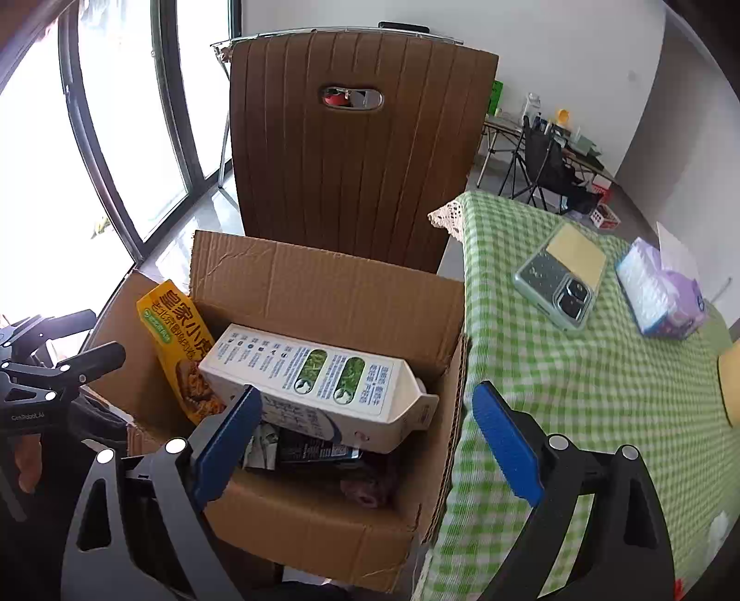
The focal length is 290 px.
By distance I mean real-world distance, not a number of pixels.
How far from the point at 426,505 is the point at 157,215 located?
1820mm

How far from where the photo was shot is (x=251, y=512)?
181mm

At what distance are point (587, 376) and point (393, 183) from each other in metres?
0.36

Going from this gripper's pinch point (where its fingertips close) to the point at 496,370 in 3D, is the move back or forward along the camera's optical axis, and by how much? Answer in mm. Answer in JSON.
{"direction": "forward", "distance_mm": 43}

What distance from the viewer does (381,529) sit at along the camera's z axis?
0.588ft

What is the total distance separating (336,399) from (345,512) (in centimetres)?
11.5

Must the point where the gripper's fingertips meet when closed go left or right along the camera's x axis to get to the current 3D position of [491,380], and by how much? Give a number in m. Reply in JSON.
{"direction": "right", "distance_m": 0.078}

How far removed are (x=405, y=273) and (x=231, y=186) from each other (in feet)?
6.06

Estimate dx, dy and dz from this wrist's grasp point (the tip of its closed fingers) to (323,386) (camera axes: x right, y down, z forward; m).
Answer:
(-0.040, 0.034, 0.112)

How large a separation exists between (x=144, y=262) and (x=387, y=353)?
160.8 cm

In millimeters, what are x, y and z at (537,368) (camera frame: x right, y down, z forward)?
(119, 44, 172)

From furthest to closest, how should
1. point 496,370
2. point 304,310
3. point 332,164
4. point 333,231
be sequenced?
point 333,231 > point 332,164 > point 304,310 > point 496,370

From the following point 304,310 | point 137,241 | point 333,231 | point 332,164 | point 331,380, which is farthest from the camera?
point 137,241

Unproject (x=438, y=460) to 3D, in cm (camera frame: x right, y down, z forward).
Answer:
(5.0, 11.1, 17.9)

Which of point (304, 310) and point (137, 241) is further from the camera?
point (137, 241)

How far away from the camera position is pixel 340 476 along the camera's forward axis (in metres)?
0.30

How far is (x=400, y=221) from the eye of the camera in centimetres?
44.6

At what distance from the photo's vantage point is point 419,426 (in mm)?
265

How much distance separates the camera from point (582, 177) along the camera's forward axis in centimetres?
143.0

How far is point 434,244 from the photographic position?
456 mm

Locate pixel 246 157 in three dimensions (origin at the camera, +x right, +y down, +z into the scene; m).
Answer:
(-0.198, -0.241, 0.390)

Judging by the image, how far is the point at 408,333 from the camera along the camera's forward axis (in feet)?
0.85

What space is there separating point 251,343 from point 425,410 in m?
0.18

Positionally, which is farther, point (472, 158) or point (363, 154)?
point (363, 154)

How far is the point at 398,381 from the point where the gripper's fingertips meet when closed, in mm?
123

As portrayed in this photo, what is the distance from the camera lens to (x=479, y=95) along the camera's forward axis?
0.938 ft

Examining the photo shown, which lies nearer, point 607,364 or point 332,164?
point 607,364
